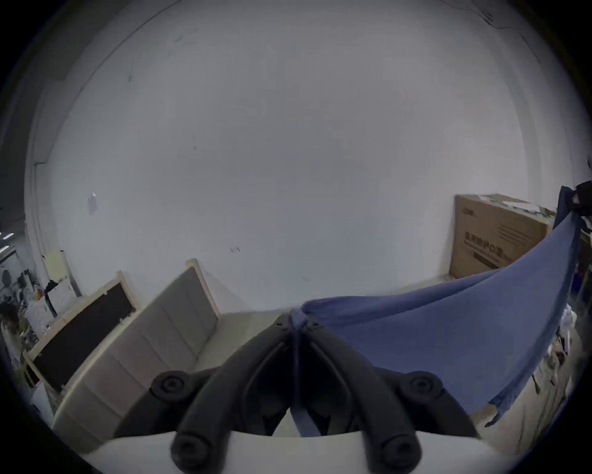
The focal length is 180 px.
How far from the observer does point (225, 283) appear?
3.021 feet

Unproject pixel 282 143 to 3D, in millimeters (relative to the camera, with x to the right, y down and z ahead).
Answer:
(-57, -402, 681)

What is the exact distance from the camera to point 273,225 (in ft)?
2.632

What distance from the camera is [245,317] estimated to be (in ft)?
3.005

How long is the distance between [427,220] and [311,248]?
63.8cm

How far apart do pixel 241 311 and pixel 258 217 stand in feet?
1.940

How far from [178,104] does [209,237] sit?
75.9cm

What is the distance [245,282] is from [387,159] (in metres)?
0.945

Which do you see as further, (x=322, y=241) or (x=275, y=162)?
(x=322, y=241)

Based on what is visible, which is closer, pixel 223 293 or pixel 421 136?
pixel 421 136

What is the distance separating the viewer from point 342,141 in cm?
66.4

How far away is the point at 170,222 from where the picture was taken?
0.823 m

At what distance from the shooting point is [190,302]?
72.7 cm

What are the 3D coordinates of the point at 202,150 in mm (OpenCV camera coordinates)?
(-446, -418, 696)

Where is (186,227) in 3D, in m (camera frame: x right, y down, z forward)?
(-0.591, -0.057, 0.827)

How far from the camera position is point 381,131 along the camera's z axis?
63.3 cm

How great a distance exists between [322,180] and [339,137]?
8.13 inches

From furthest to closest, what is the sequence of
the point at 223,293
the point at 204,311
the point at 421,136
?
the point at 223,293
the point at 204,311
the point at 421,136

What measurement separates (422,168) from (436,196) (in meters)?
0.172

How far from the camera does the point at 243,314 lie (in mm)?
937

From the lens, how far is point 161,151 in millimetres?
693

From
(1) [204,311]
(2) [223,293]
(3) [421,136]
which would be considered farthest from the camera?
(2) [223,293]

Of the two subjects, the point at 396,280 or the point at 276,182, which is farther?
the point at 396,280
